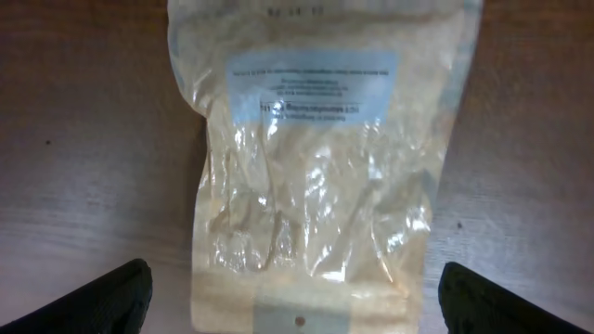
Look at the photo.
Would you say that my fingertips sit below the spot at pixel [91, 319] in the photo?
No.
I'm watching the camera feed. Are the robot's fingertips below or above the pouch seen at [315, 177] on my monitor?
Below.
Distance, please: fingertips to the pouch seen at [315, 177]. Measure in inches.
Around 3.7 inches.
